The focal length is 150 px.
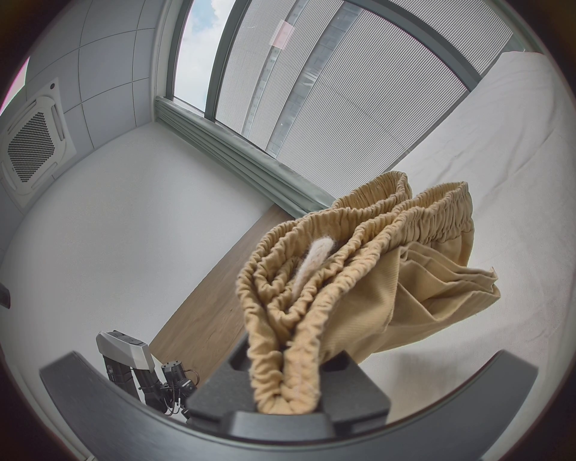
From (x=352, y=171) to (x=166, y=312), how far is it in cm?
153.4

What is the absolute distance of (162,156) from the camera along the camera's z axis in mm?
1212

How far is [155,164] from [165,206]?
1.880 ft

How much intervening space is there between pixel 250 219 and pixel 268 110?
901mm

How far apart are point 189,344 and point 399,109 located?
71.87 inches

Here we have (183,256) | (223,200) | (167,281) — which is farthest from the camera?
(223,200)

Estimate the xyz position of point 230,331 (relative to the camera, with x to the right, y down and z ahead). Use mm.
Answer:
(-332, 580, 778)

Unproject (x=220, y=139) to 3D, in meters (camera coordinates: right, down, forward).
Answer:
(-0.599, -0.823, 1.200)

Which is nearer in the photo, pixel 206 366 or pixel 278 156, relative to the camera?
pixel 206 366

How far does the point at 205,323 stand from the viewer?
749 mm

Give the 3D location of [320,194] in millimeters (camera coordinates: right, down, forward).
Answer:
(270, -300, 1231)

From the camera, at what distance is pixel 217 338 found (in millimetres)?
728

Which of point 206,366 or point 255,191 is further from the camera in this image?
point 255,191

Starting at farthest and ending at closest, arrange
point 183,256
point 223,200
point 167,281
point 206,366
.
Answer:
1. point 223,200
2. point 183,256
3. point 167,281
4. point 206,366

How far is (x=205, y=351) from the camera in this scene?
667 mm

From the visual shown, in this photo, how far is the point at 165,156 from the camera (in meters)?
1.231

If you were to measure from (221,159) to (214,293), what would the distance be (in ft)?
3.846

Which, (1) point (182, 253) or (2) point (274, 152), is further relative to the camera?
(2) point (274, 152)

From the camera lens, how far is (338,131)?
3.028 ft

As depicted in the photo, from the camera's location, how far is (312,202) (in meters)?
1.257

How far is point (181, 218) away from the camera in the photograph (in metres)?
1.032

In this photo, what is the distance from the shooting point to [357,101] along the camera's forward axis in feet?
2.451

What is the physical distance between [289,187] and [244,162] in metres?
0.455
